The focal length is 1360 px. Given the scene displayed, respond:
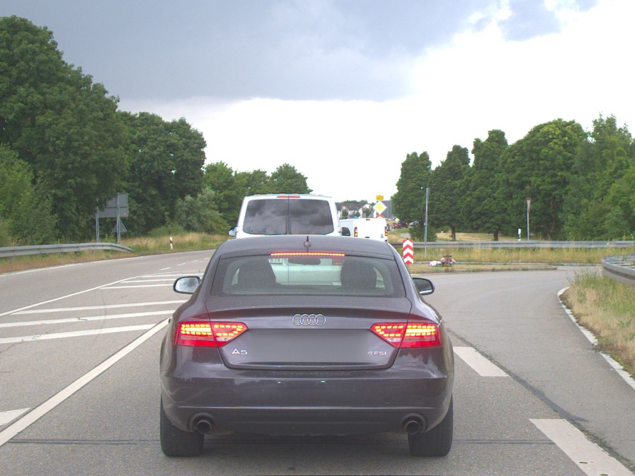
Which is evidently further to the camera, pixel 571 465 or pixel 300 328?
pixel 571 465

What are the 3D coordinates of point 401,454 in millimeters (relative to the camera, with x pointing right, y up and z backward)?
(504, -1285, -8103)

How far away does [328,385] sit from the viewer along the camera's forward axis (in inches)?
300

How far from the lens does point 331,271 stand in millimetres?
7820

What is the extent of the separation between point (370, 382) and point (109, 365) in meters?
6.91

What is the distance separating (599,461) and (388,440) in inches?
67.9

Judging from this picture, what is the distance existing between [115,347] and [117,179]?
55.3 meters

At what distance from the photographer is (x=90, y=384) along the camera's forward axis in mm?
12546

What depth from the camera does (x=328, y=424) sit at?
7594 millimetres

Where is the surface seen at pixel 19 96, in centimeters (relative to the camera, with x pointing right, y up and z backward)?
(-1524, 722, -6978)

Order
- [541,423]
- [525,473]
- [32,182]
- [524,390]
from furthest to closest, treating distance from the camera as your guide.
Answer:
[32,182], [524,390], [541,423], [525,473]

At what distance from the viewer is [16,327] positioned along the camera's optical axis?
1890cm

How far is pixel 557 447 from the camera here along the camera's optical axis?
9159 mm

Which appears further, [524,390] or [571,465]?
[524,390]

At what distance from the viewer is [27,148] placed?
6687 centimetres

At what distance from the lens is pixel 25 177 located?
178 ft

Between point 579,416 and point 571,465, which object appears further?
point 579,416

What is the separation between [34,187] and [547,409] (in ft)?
150

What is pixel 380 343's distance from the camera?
769cm

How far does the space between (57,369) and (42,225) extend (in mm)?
41644

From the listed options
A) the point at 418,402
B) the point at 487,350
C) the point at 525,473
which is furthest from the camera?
the point at 487,350

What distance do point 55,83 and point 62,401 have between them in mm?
58324

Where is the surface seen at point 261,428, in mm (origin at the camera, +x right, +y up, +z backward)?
(-312, -1061, -7624)
